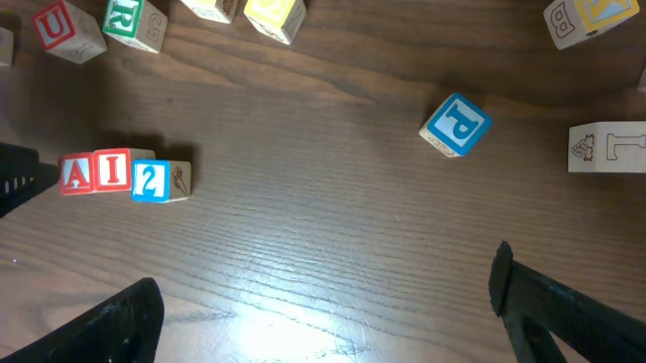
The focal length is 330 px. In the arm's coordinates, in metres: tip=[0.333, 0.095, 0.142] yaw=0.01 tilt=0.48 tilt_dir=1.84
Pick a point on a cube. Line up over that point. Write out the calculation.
Cube: pixel (75, 173)
Where the gripper would land: (347, 233)
Gap right in the picture: about -0.202 m
Gap up in the picture: about 0.043 m
Picture right, in the arm's axes = (cos(yaw), sin(yaw)) = (cos(0.01), sin(0.01)) = (1.000, 0.010)
Picture up, in the arm's axes = (-sin(yaw), cos(yaw)) = (-0.010, 1.000)
Move = gap right * picture right + gap up * picture up = -0.202 * (1.000, 0.010) + 0.043 * (-0.010, 1.000) = (-0.202, 0.041) m
Goal = tip + move = (0.333, 0.095) + (-0.202, 0.041) = (0.131, 0.136) m
Distance to move = sqrt((-0.202)^2 + 0.041^2) = 0.206 m
Lined up to begin with (within 0.02 m)? 0.206 >= 0.02, so no
